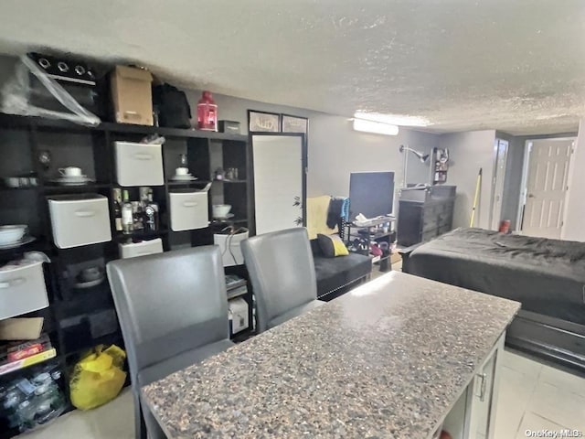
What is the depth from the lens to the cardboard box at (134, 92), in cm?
190.7
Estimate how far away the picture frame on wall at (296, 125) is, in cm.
332.4
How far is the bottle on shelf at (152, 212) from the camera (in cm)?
220.7
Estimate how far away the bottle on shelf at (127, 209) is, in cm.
209.8
